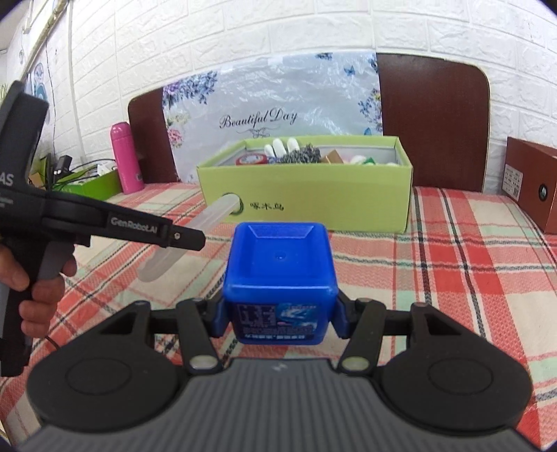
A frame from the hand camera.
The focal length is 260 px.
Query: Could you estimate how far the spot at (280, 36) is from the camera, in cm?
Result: approx. 40.7 cm
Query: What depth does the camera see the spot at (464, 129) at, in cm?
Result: approx. 34.8 cm
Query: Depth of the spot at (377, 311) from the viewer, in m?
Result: approx. 0.085 m
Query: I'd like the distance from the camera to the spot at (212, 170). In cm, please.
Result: approx. 33.4 cm
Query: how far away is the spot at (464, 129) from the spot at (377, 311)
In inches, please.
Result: approx. 17.4 in
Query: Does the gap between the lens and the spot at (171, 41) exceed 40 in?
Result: no
